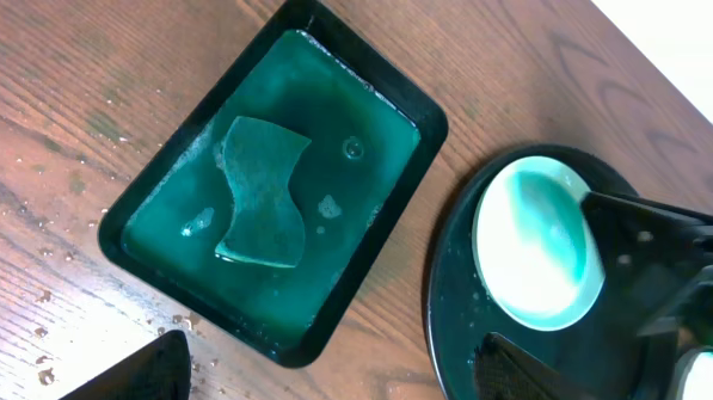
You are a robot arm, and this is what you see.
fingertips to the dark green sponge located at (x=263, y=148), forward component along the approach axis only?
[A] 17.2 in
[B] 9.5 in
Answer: B
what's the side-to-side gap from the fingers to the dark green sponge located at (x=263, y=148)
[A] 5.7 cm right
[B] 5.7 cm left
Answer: B
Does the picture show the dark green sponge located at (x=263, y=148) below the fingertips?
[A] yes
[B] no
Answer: B
